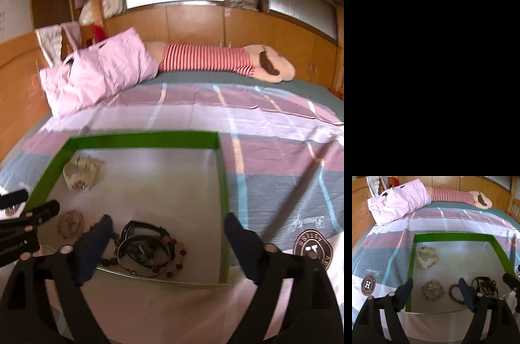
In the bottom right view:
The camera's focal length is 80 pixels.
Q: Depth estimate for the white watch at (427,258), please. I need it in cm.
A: 21.4 cm.
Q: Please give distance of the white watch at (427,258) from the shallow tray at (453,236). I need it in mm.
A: 108 mm.
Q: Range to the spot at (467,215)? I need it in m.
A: 0.481 m.
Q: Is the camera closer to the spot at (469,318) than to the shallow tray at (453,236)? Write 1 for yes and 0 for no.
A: 1
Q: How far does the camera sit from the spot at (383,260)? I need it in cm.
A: 25.6 cm.
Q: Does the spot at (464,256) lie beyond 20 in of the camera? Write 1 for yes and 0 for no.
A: 0
